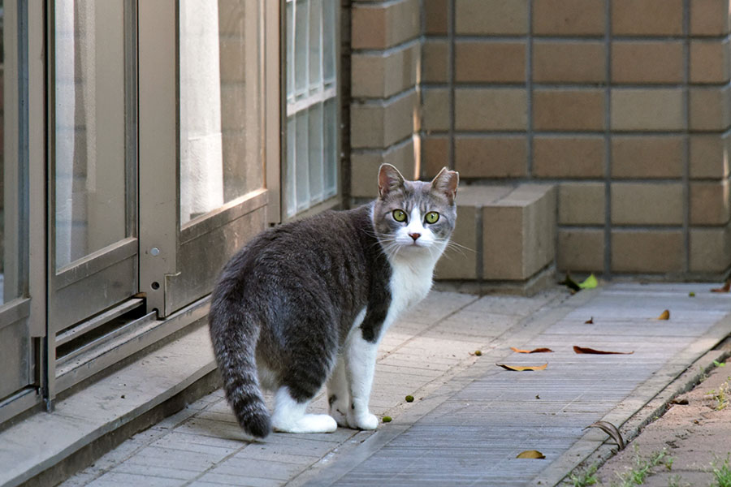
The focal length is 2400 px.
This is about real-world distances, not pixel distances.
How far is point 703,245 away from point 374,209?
636 centimetres

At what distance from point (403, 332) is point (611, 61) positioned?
3.44 meters

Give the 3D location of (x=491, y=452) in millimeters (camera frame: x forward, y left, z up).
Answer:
(8484, -446, -739)

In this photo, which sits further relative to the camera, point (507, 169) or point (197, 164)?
point (507, 169)

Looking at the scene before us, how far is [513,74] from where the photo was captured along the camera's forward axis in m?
15.3

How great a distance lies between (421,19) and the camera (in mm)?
15336

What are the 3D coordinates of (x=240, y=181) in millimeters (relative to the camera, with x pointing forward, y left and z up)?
(11617, 607, 300)

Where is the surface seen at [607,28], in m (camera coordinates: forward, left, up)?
(15.23, -1.54, 1.37)

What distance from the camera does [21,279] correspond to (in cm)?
809

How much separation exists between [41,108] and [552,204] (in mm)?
7834

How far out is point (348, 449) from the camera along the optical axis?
8687 millimetres

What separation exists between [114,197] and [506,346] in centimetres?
293

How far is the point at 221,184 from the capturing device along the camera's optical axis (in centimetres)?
1123

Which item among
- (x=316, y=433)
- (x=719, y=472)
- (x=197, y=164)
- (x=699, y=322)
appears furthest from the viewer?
(x=699, y=322)

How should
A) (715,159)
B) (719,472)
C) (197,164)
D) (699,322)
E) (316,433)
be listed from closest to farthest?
(719,472), (316,433), (197,164), (699,322), (715,159)

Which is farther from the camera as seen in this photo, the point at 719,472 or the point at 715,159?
the point at 715,159

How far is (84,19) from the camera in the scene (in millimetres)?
9312

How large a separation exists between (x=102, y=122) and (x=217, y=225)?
1.41m

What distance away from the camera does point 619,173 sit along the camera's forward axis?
15.4 meters

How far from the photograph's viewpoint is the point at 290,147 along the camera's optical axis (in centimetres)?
1302

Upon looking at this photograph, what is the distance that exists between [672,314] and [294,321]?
5135 mm

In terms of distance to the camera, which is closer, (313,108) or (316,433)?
(316,433)

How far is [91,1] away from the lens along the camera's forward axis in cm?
938
